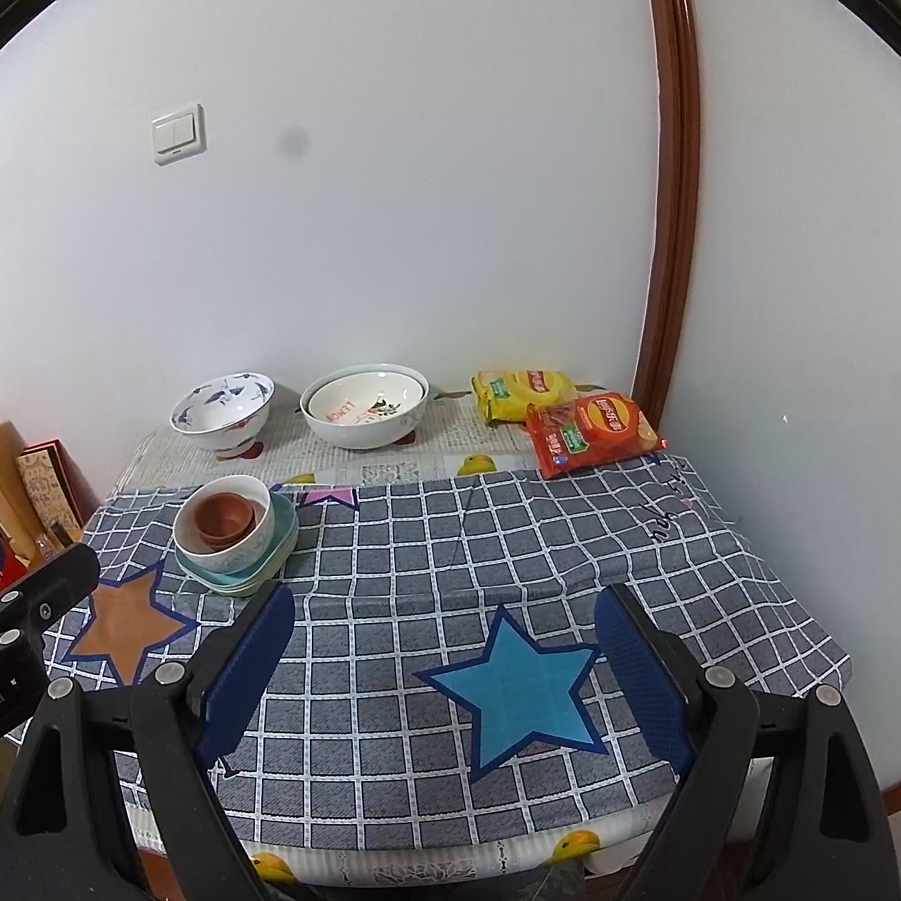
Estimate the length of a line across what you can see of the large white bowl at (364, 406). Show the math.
True span ≈ 19.4 cm
Opposite edges: (307, 425), (430, 388)
Span in the image = √((430 − 307)² + (425 − 388)²) = 128 px
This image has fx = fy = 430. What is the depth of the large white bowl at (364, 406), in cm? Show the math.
Depth = focal length × true span ÷ span in the image = 430 × 19.4 ÷ 128 = 65.2 cm
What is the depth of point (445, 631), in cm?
39.3
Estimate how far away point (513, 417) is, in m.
0.658
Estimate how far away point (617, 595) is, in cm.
10.7
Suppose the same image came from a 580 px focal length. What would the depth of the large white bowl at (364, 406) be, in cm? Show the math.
Depth = focal length × true span ÷ span in the image = 580 × 19.4 ÷ 128 = 87.9 cm
